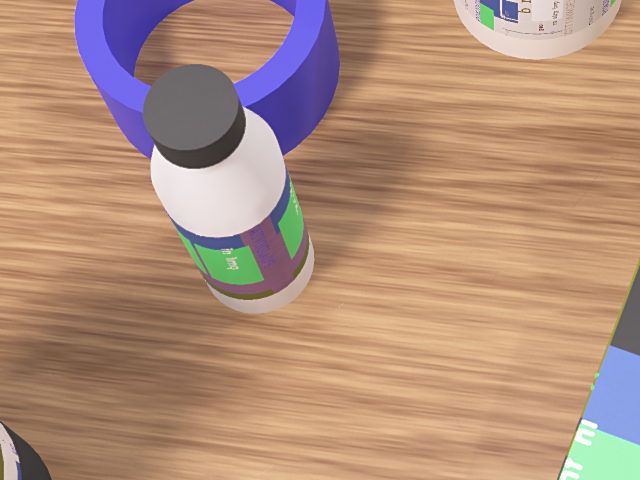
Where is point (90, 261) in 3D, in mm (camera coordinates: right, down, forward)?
(-91, 9, 538)

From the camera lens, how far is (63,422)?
0.512m

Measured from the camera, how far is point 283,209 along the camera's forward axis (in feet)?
1.518

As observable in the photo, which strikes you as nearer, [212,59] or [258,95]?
[258,95]

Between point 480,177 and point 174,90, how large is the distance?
0.157 metres

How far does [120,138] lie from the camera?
1.832 feet

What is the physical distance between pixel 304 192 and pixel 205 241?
8.8 cm

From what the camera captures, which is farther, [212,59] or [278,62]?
[212,59]

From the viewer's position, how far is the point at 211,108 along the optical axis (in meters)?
0.414

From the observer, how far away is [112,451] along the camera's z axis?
0.505 m

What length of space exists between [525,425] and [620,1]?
18.1 centimetres

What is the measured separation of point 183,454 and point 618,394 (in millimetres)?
167

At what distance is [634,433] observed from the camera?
0.417 metres

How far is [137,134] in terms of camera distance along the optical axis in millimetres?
533

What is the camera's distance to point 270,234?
46.5cm

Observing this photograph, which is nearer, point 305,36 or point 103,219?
point 305,36

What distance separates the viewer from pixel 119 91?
511 millimetres

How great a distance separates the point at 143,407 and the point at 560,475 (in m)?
0.170

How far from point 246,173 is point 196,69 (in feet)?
0.121

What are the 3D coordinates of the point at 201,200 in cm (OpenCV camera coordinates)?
(-3.8, -1.3, 43.4)

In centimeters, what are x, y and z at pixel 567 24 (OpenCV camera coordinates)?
(9.6, -8.3, 52.6)
